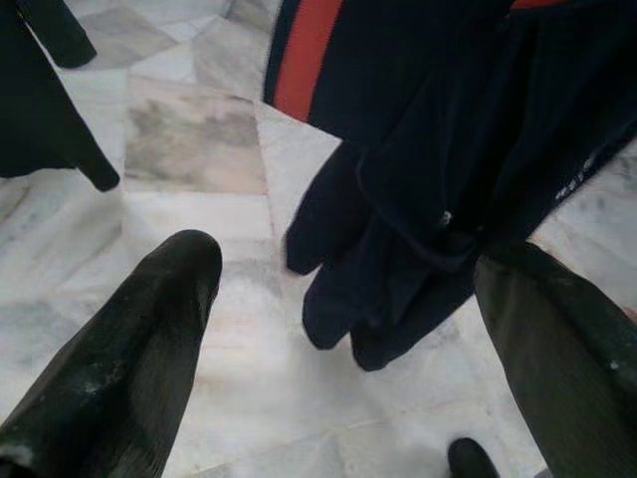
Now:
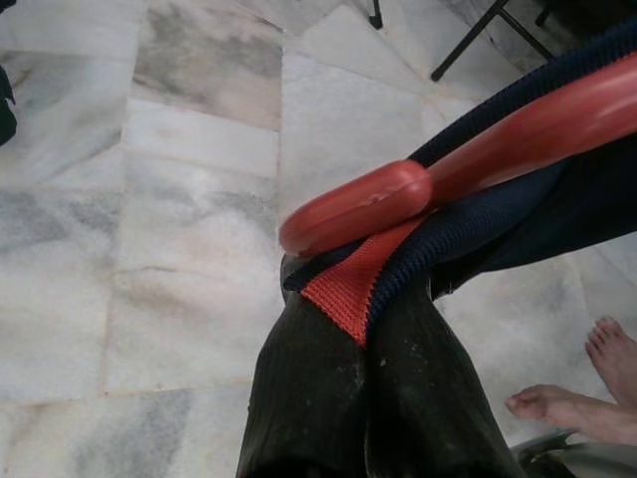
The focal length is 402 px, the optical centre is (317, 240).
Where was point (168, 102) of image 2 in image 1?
[160, 188]
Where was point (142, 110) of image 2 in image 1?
[137, 201]
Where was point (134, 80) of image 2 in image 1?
[126, 175]
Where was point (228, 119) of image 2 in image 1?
[218, 192]
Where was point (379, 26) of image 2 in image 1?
hidden
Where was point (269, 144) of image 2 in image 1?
[260, 209]
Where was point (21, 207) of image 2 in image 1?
[38, 316]
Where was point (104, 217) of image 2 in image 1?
hidden
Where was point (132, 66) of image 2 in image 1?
[123, 162]
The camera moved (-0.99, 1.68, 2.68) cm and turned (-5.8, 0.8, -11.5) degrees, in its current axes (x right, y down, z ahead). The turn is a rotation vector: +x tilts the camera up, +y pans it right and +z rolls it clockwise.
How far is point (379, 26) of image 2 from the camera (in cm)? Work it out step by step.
Match in image 1: hidden, so can't triangulate
Estimated depth: about 93.1 cm
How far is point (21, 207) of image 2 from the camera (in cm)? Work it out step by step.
Match in image 1: (38, 316)
Lens distortion: small
Without the rotation = (38, 316) rotated by (5.8, -0.8, 11.5) degrees = (26, 218)
Shift in y = 218 - 207 = 11 px
Pixels from centre = 218 - 240 = -22 px
Depth = (focal length * move down - pixels from centre * move ahead) / shift = (402 * 1.68 - (-22) * 2.68) / 11 = (675.36 - (-58.96)) / 11 = 734.32 / 11 = 66.8 cm
